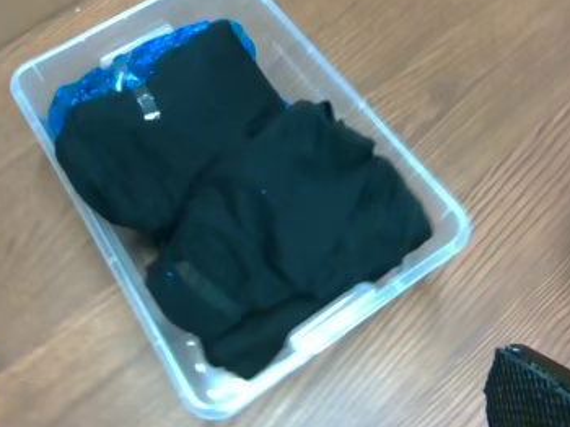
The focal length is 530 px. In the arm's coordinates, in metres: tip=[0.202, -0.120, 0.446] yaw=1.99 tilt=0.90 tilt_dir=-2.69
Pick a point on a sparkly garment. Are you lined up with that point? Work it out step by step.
Sparkly garment: pixel (122, 77)
Spot straight below the gripper: (255, 415)
Gap right in the image ≈ -0.126 m
Gap up in the image ≈ 0.289 m
Image right, in the arm's axes = (cos(yaw), sin(yaw)) = (cos(1.99), sin(1.99)) = (-0.407, 0.913)
Image up, in the arm's axes = (-sin(yaw), cos(yaw)) = (-0.913, -0.407)
Move = gap right · image right + gap up · image up = -0.126 · (-0.407, 0.913) + 0.289 · (-0.913, -0.407) = (-0.213, -0.233) m
New position = tip + move = (0.202, -0.120) + (-0.213, -0.233) = (-0.011, -0.353) m
Distance to move = √((-0.213)² + (-0.233)²) = 0.316 m
Lined up (within 0.02 m)? 0.316 ≥ 0.02, so no
